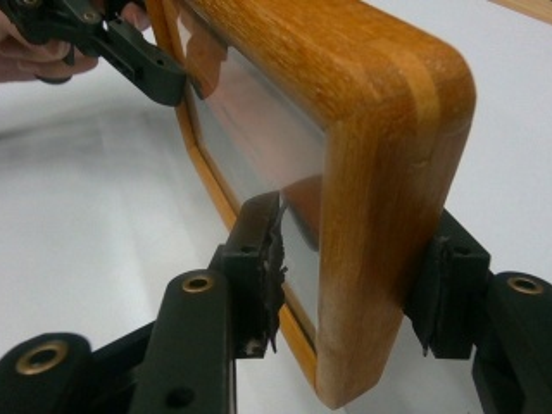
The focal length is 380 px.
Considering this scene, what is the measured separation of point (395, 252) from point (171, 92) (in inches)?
5.65

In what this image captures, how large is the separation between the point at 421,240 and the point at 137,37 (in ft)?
0.516

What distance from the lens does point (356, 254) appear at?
0.066m

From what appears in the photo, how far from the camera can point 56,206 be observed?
259mm

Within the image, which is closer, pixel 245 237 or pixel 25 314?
pixel 245 237

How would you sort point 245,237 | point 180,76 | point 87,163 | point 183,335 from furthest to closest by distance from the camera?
point 87,163 > point 180,76 > point 245,237 > point 183,335

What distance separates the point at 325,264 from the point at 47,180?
270 millimetres

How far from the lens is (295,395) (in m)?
0.157

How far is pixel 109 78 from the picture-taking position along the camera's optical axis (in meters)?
0.373

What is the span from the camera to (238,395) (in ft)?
0.529

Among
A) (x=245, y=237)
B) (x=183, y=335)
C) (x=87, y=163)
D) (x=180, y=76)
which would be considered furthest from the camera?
(x=87, y=163)

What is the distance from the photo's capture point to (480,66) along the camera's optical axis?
0.300 m

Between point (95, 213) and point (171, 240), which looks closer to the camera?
point (171, 240)

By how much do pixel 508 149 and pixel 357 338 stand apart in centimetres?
21.1

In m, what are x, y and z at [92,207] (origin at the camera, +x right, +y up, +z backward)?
(-0.120, -0.001, -0.253)

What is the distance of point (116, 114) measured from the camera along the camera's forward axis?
12.82 inches

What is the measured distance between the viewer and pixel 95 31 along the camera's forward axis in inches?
6.70

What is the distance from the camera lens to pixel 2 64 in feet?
0.804

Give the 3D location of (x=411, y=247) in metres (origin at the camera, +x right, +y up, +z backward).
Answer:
(0.027, -0.008, -0.072)

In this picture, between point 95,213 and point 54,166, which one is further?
point 54,166

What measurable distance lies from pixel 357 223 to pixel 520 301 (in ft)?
0.102

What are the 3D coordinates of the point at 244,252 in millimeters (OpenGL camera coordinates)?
(-6, -9, -73)
